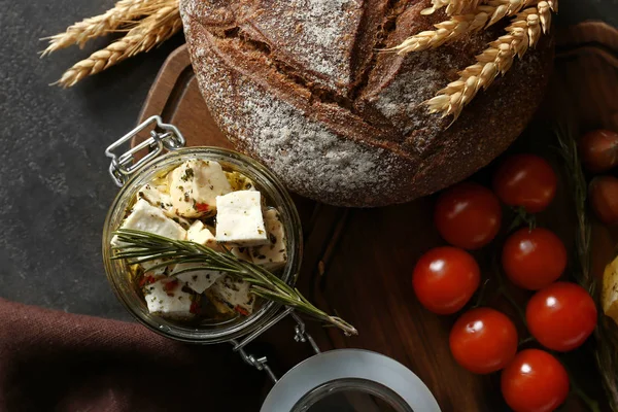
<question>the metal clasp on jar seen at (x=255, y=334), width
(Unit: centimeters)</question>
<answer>3.1</answer>
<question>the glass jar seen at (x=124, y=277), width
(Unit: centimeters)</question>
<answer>8.3</answer>
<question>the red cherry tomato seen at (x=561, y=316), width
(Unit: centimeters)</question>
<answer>3.1</answer>
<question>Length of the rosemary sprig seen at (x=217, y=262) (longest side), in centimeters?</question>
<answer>10.5</answer>
